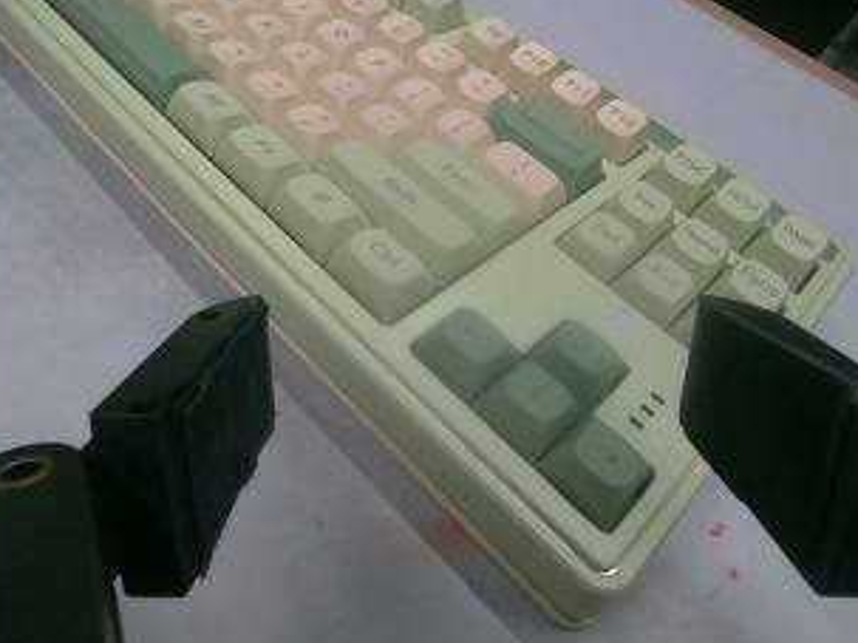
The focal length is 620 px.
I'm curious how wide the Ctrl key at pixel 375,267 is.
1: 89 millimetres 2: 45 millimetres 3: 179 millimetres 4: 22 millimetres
4
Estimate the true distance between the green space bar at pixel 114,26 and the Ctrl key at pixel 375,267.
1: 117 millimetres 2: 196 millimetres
1
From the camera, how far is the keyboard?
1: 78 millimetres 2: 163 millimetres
2
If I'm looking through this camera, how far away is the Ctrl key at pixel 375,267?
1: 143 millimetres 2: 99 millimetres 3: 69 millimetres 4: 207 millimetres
1
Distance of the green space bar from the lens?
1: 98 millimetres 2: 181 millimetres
2
